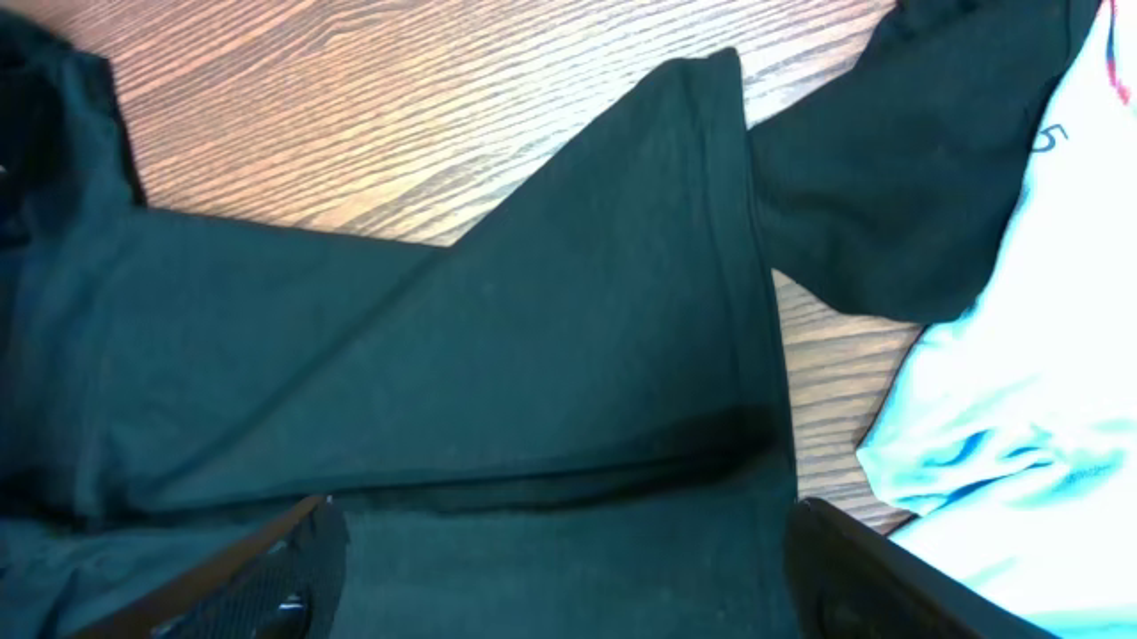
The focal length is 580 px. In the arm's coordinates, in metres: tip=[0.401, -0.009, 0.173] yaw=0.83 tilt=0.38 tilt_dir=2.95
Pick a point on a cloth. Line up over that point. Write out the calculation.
Cloth: pixel (997, 451)
Going straight down, the gripper lands at: (643, 351)
Gap right in the image ~ 0.144 m
Gap up in the image ~ -0.033 m
Image right, in the arm's axes = (cos(yaw), sin(yaw)) = (cos(0.83), sin(0.83)) = (0.675, 0.738)
Image up, in the arm's axes = (-sin(yaw), cos(yaw)) = (-0.738, 0.675)
Move = gap right * image right + gap up * image up = 0.144 * (0.675, 0.738) + (-0.033) * (-0.738, 0.675) = (0.122, 0.084) m
New position = tip + move = (0.401, -0.009) + (0.122, 0.084) = (0.523, 0.075) m
Distance to move = sqrt(0.122**2 + 0.084**2) = 0.148 m
Lined up before moving (within 0.02 m)? 0.148 >= 0.02, so no
